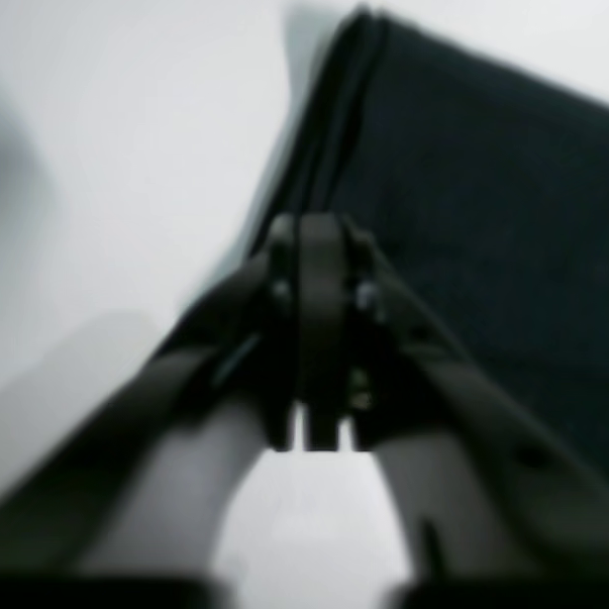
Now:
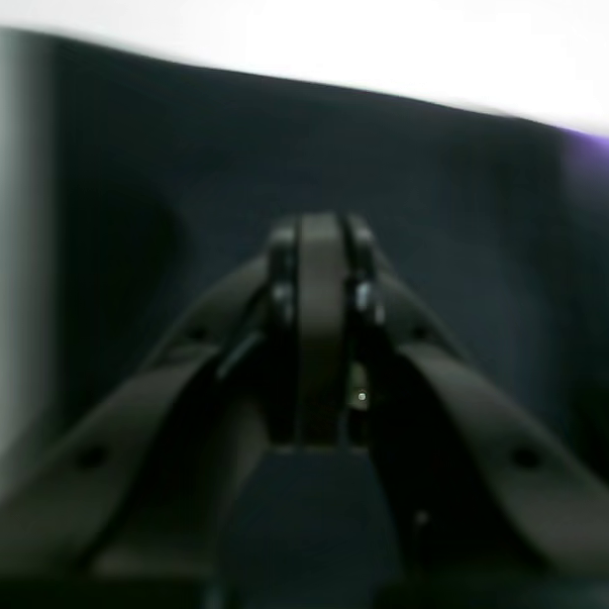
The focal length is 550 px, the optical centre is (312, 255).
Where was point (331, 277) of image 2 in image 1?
on the gripper
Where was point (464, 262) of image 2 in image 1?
out of view
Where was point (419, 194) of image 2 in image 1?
out of view
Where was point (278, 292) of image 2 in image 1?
on the gripper
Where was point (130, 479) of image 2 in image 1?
on the gripper
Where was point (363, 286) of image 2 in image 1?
on the gripper
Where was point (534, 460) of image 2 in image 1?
on the gripper
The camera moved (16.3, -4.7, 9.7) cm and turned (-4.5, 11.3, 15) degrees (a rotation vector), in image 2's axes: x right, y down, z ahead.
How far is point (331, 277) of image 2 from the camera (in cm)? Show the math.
Match in image 1: it moves with the camera, so can't triangulate
Depth by eye ~ 10.0 cm
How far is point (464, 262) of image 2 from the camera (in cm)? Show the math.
Match in image 1: out of view, so can't triangulate
Depth by eye ~ 19.2 cm
